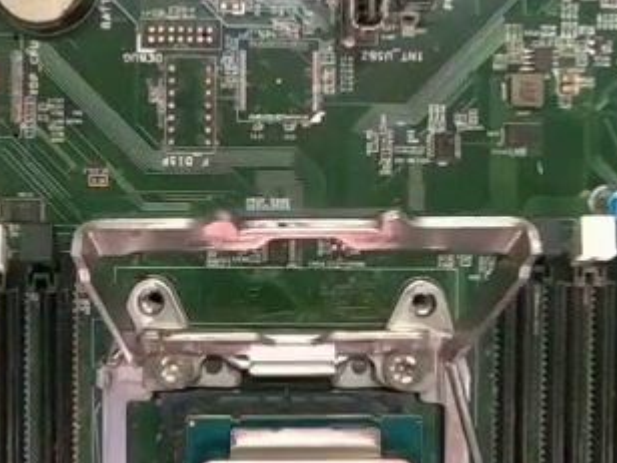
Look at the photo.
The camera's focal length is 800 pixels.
Find the depth of the motherboard located at <283, 93>. I need it in meters. Digits only.
0.166

Depth reading at the spot at pixel <481, 71>? I need it in meters. Digits only.
0.169

I want to know how far the spot at pixel <479, 117> is from the camera. I need it in meters. Digits only.
0.169

Could you check if the spot at pixel <87, 337> is closer to the camera than 0.2 m? (Y/N)
Y

Estimate the distance between the camera and the spot at pixel <461, 149>. I need it in meters. Digits only.
0.169

Give me the range from the camera to the spot at pixel <557, 209>. I need it in meters. Digits only.
0.171

